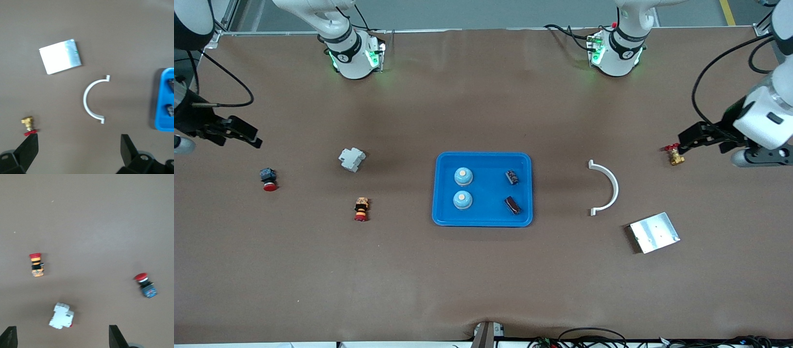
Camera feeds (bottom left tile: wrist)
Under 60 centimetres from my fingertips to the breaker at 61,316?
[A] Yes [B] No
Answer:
A
